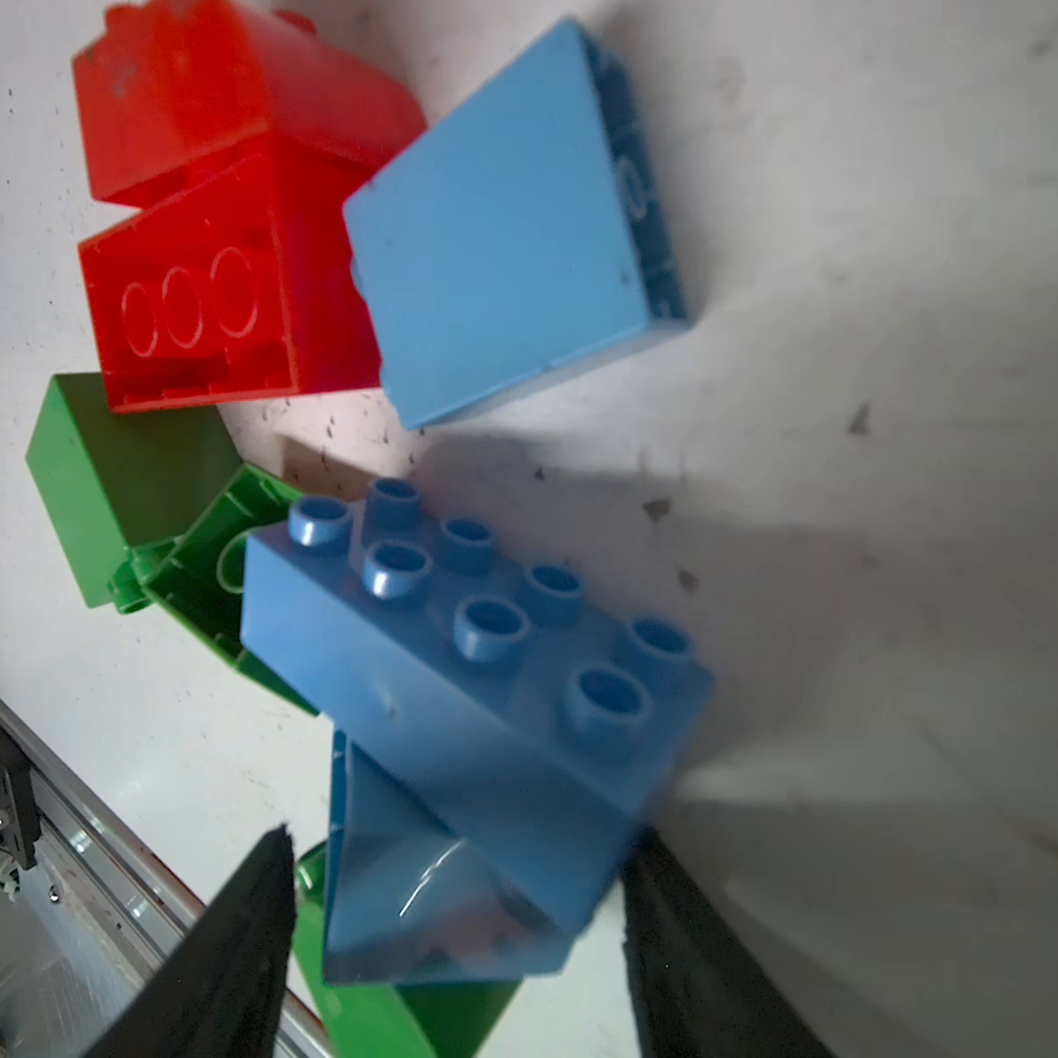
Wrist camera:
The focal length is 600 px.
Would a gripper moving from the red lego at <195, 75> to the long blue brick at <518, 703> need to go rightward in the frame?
yes
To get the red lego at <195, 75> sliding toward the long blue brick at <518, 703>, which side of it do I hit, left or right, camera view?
left
